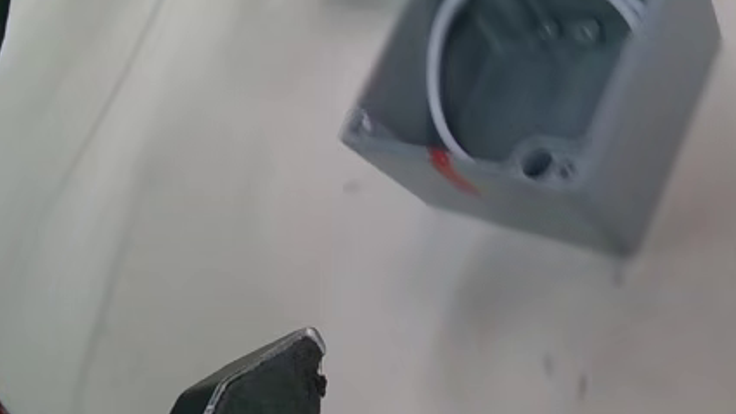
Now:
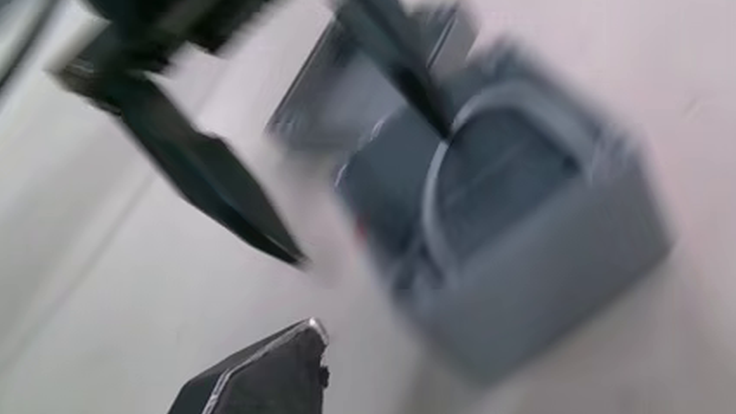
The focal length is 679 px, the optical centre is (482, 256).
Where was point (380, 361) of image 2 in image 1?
[428, 221]
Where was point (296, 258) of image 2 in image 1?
moved
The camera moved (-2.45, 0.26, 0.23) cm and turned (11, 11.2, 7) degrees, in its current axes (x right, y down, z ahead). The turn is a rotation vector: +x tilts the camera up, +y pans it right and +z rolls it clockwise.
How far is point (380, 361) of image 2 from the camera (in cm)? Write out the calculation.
Match in image 1: (428, 221)
Lens distortion: small
Without the rotation = (428, 221) rotated by (-11, -11.2, -7) degrees = (293, 369)
Disparity in x = 293 − 380 = -87 px
Pixels from centre = 293 − 482 = -189 px
Depth = (focal length × move right − pixels from centre × move ahead) / disparity = (679 × (-2.45) − (-189) × 0.23) / (-87) = (-1663.55 − (-43.47)) / (-87) = -1620.08 / (-87) = 18.6 cm
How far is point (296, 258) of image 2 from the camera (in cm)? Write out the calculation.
Match in image 1: it moved, so can't triangulate
Depth ≈ 19.7 cm
